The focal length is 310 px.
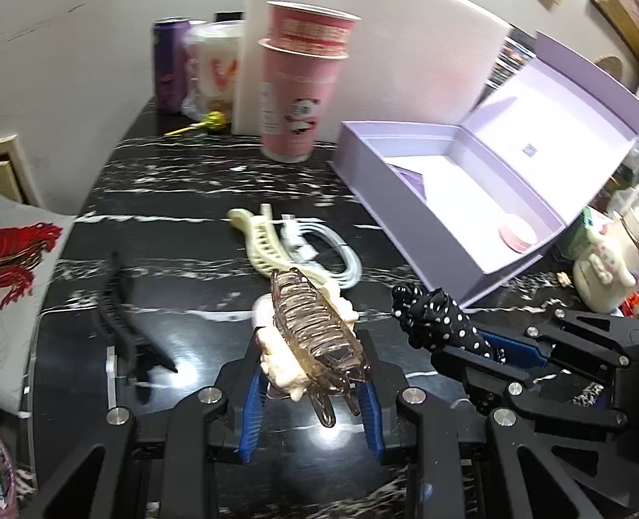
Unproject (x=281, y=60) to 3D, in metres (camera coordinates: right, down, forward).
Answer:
(-0.034, -0.185, 0.243)

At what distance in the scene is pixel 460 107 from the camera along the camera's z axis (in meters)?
0.385

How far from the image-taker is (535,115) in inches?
13.38

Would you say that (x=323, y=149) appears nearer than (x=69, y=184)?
Yes

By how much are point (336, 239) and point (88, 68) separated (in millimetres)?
616

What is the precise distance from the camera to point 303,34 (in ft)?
0.726

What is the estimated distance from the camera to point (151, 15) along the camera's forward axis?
365 millimetres

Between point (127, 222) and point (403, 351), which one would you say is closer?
point (403, 351)

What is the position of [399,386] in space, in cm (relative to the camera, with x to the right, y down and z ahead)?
(2.4, 3.8, 8.5)

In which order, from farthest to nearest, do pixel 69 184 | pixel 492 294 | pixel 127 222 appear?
pixel 69 184, pixel 492 294, pixel 127 222

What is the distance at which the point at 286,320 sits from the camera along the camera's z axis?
102 mm

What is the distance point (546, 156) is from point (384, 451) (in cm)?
43.9

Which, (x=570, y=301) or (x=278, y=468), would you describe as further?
(x=570, y=301)

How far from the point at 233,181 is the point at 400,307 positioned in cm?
22.6

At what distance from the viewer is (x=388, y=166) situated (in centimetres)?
27.4

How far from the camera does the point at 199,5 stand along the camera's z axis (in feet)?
1.239

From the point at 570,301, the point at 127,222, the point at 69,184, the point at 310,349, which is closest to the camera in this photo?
the point at 310,349

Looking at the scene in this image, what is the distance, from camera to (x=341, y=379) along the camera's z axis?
92 millimetres

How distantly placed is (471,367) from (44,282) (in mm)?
704

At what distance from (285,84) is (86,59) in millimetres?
502

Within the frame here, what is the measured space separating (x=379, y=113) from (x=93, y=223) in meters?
0.361

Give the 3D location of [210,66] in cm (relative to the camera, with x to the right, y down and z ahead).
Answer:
(-13.4, -24.2, 31.4)

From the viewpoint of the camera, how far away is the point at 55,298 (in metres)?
0.177
